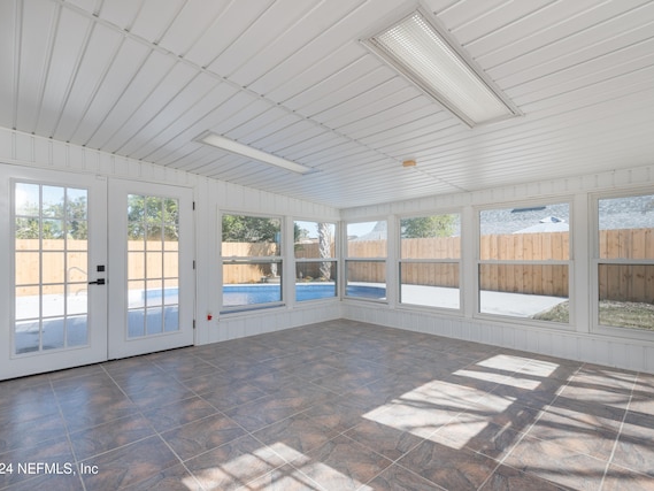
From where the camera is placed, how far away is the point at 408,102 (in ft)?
8.08

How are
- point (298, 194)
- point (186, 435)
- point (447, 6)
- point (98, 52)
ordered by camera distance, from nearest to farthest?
point (447, 6) < point (98, 52) < point (186, 435) < point (298, 194)

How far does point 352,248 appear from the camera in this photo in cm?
718

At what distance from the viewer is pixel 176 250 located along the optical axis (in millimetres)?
4825

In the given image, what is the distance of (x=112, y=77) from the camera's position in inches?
94.8

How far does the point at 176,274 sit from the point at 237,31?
3746 millimetres

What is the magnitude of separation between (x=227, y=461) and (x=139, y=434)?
2.67 feet

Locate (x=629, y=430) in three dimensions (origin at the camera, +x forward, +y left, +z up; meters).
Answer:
(2.43, -2.26, -1.38)

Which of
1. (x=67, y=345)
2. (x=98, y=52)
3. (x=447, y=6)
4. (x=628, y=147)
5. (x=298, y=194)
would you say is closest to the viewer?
(x=447, y=6)

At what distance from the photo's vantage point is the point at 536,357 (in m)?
4.22

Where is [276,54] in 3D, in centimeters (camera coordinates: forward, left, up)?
(199, 29, 113)

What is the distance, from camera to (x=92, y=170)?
13.6ft

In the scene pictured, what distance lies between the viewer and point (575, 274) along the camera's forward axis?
4199mm

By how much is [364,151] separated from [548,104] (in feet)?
5.56

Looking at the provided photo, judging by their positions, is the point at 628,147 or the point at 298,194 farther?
the point at 298,194

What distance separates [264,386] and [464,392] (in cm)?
194

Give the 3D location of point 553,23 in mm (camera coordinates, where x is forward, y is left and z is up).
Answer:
(1571, -1088, 1064)

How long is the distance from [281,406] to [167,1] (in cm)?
289

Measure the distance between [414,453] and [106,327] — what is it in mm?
3855

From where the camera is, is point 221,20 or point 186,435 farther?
point 186,435

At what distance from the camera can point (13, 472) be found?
6.92 ft

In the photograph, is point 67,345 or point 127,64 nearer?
point 127,64

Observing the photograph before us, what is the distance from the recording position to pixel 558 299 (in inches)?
172
